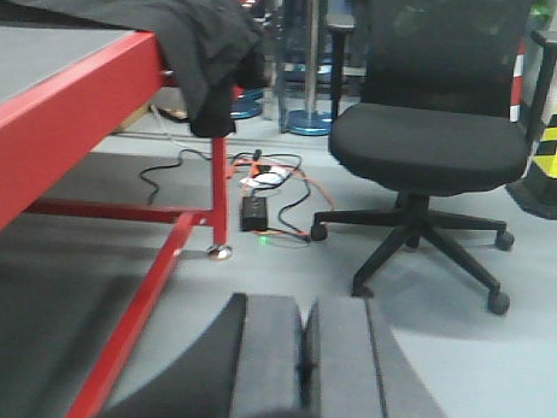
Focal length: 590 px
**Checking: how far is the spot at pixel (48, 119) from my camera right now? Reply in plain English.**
The distance between the lens and the spot at pixel (48, 119) is 652 mm.

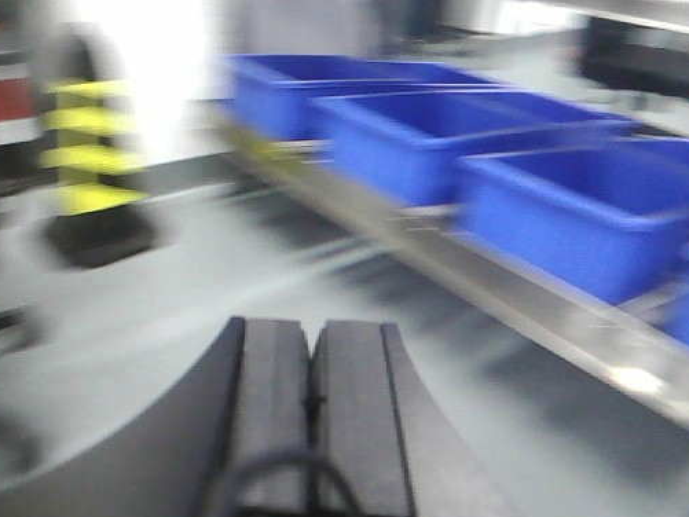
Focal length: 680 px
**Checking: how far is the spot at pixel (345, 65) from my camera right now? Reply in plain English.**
The distance between the lens and the spot at pixel (345, 65) is 2060 mm.

